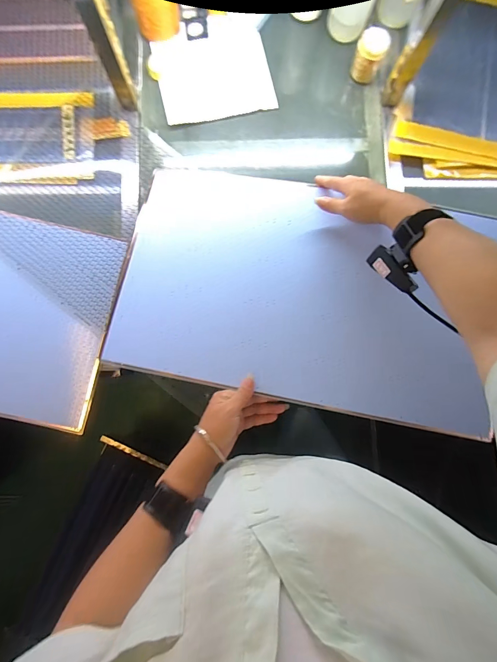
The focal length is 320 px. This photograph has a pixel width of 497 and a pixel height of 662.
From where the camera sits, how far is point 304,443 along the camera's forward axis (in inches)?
33.44

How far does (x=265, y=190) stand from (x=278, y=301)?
21.9 centimetres

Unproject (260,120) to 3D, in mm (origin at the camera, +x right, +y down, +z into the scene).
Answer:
(24, -408, 620)

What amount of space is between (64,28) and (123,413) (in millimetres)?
1209

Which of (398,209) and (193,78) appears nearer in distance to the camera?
(398,209)

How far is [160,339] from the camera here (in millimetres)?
495

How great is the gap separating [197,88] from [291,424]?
796 mm

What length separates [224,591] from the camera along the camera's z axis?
8.41 inches

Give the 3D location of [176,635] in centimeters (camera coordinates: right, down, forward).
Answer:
(-4.4, 18.4, 19.4)

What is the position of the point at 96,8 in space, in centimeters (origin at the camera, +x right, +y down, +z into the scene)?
(-20.7, -43.9, 43.6)

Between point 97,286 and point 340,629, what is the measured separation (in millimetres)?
571

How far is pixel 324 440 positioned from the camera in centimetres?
83.8

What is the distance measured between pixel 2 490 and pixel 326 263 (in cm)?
149.7

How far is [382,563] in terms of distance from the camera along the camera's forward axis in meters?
0.205

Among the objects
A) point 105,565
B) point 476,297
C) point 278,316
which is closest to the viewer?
point 476,297

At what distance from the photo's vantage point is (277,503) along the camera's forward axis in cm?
28.5

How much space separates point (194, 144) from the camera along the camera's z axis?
61.7cm

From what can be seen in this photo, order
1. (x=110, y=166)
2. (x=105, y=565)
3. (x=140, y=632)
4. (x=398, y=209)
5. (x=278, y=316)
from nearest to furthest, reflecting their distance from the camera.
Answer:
1. (x=140, y=632)
2. (x=105, y=565)
3. (x=398, y=209)
4. (x=278, y=316)
5. (x=110, y=166)

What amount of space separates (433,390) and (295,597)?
13.37 inches

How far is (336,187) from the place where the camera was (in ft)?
1.593

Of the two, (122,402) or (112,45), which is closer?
(112,45)

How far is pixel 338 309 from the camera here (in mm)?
483

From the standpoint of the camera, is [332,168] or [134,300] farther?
[332,168]
